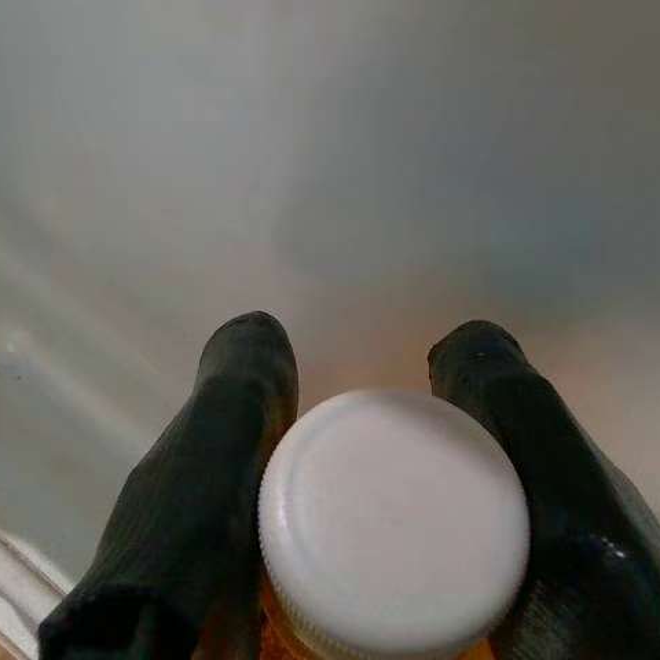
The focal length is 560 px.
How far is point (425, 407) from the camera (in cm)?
6.5
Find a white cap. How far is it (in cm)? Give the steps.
Location: (395, 519)
Endpoints: (260, 525), (527, 525)
Size in pixels = 527 - 260 = 267 px
True size ~ 2.8 cm
Depth = focal length * true size / size in pixels = 560 * 2.8 / 267 = 5.9 cm
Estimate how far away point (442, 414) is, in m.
0.064
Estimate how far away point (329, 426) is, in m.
0.064
